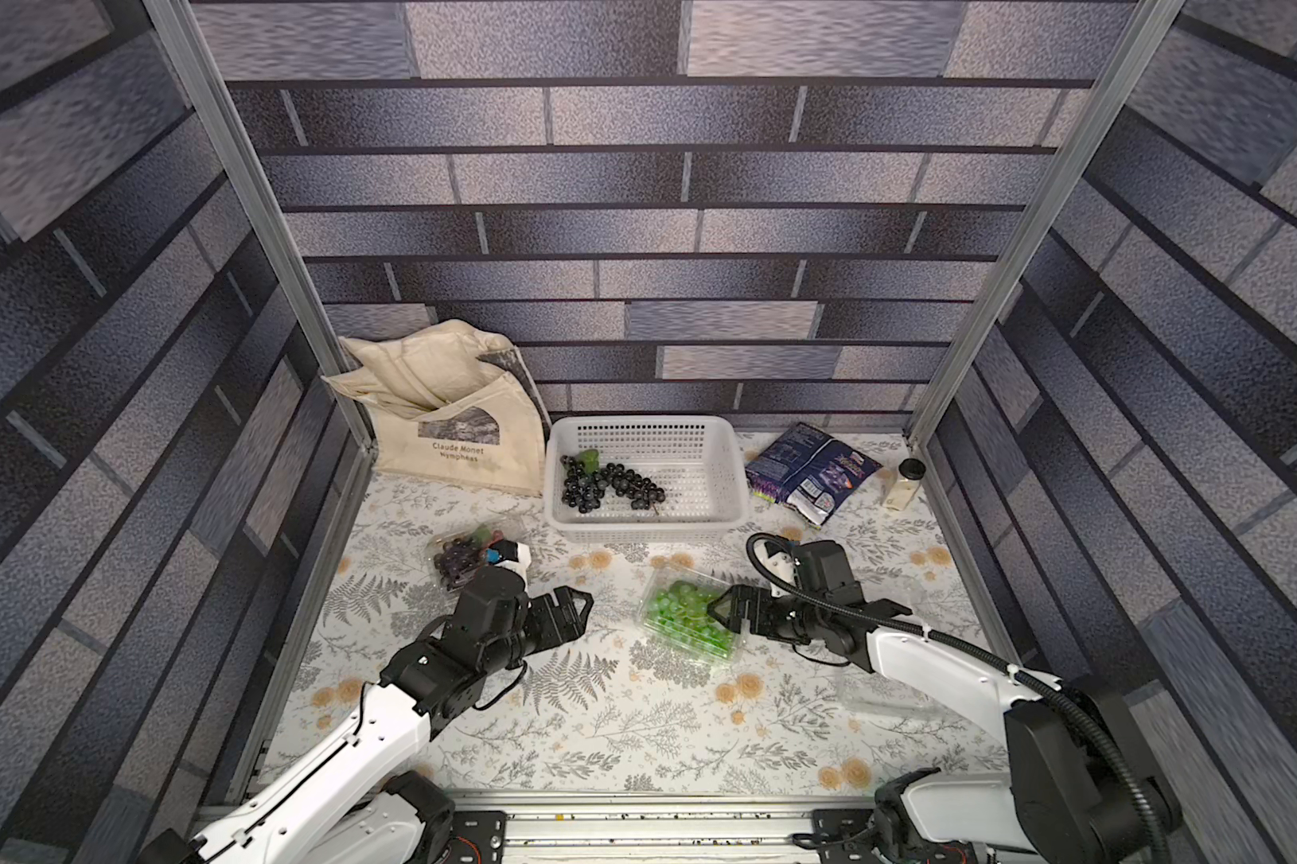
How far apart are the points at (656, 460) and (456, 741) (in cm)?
62.4
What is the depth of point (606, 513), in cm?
109.9
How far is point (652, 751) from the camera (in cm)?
83.3
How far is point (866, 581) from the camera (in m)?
1.01
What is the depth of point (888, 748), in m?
0.83
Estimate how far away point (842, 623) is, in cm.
66.1
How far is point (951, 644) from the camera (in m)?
0.57
